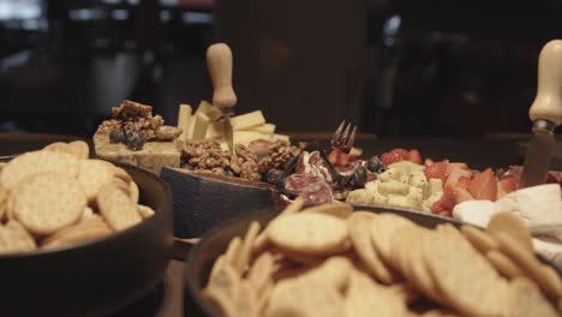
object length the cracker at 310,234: 6.7cm
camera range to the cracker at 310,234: 75.0cm
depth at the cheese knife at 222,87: 107.0cm
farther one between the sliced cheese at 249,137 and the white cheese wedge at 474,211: The sliced cheese
